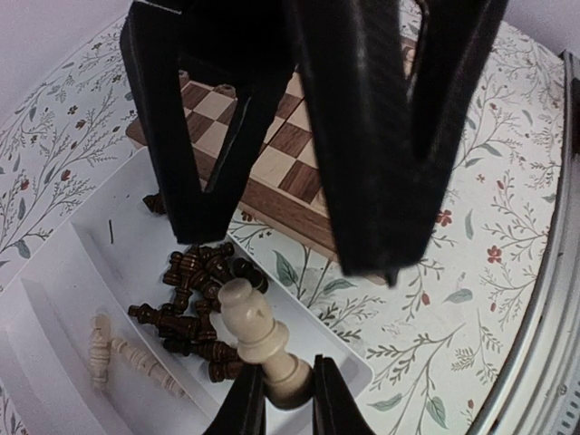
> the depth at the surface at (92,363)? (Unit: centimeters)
20.2
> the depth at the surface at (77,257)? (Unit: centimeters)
25.0
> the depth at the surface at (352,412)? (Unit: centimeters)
6.0
